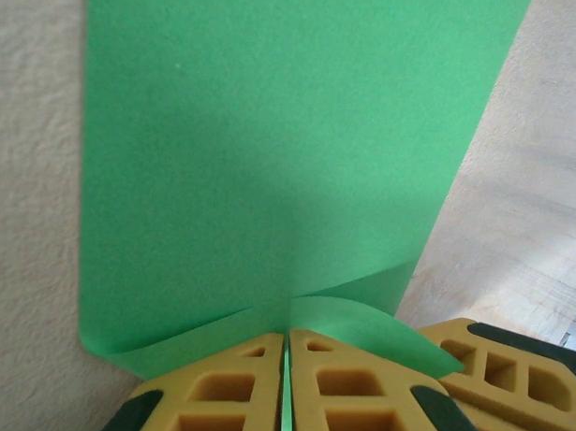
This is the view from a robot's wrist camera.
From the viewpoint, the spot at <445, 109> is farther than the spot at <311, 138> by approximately 25 mm.
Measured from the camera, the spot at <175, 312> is 68 mm away.
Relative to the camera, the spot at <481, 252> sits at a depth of 162 mm.
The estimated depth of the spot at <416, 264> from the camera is 123 mm.
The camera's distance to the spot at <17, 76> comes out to 40 mm.
